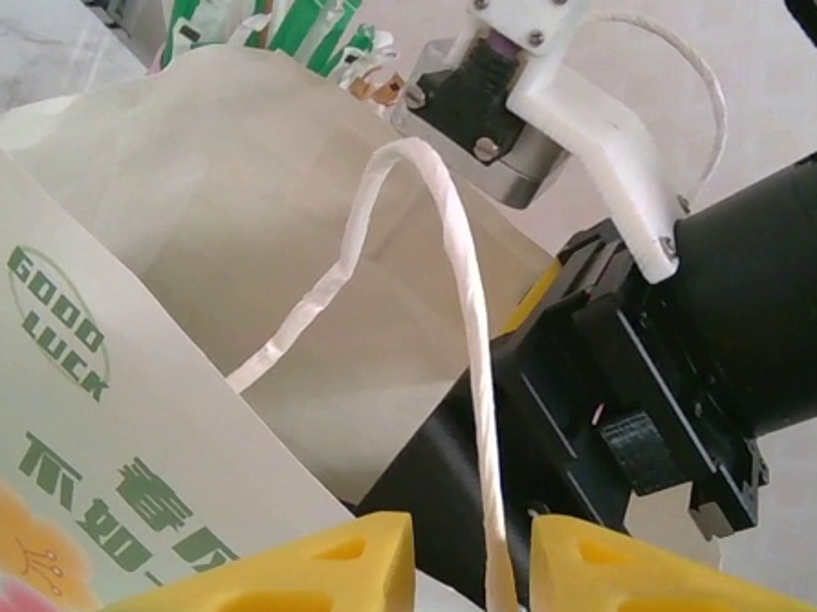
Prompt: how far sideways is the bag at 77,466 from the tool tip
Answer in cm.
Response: left by 10.0 cm

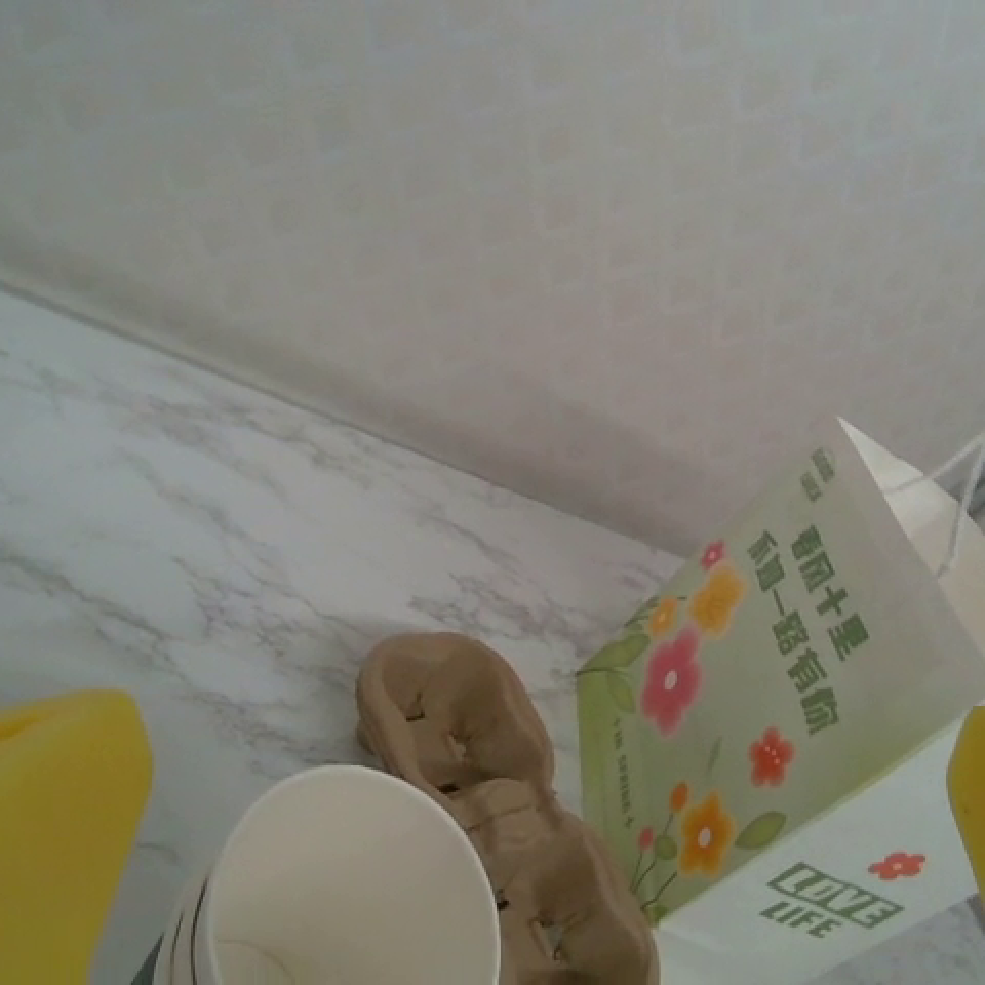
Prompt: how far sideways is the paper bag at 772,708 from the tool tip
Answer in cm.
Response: right by 10.9 cm

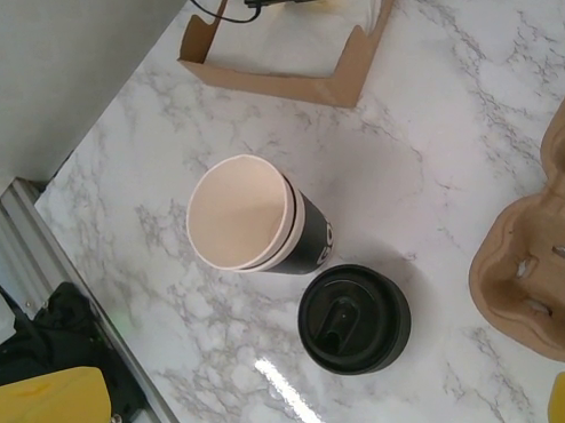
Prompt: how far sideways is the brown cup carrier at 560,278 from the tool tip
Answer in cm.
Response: right by 17.7 cm

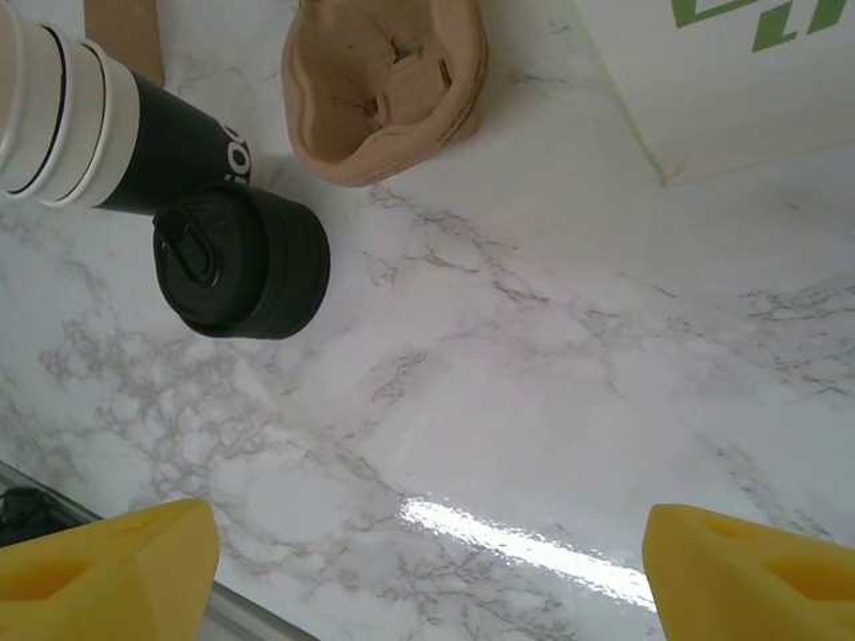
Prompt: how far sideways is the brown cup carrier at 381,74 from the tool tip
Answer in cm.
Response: left by 2.8 cm

